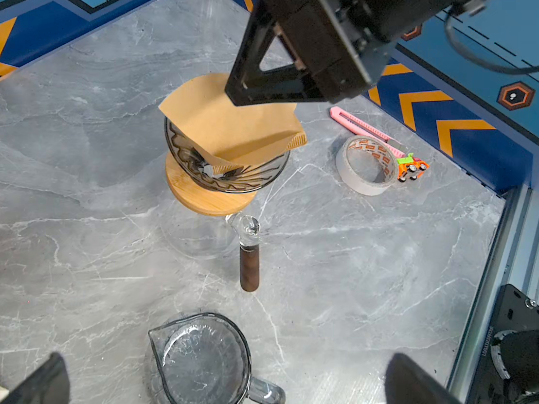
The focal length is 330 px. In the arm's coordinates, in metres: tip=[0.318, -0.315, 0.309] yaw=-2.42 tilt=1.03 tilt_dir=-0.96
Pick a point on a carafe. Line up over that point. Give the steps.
Carafe: at (195, 235)
Where the gripper would land: (175, 396)
Offset right in the image ≈ 0.013 m
Offset up in the image ≈ 0.168 m
Image right, in the arm's axes = (cos(yaw), sin(yaw)) = (cos(-2.42), sin(-2.42)) = (-0.751, -0.661)
Image up, in the arm's axes = (-sin(yaw), cos(yaw)) = (0.661, -0.751)
Move = offset right × image right + offset up × image up = 0.013 × (-0.751, -0.661) + 0.168 × (0.661, -0.751) = (0.101, -0.135) m
Goal = tip + move = (0.318, -0.315) + (0.101, -0.135) = (0.419, -0.450) m
Distance to move = √(0.101² + (-0.135)²) = 0.169 m
Already lined up (within 0.02 m)? 0.169 ≥ 0.02, so no
